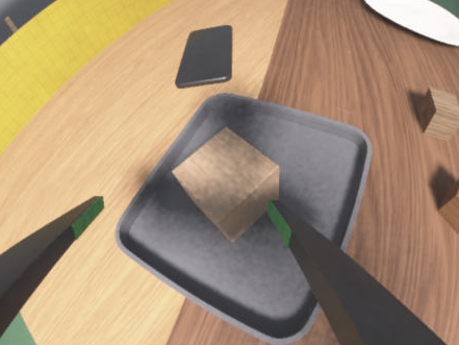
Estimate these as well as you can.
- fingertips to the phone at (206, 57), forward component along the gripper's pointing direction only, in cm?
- 19.2 centimetres
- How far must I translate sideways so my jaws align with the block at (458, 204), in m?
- right: 0.200 metres
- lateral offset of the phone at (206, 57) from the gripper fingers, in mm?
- right: 17 millimetres
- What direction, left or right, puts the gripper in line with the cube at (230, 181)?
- right
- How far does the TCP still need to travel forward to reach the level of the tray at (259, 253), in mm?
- 5 millimetres
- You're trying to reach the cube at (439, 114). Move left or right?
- right
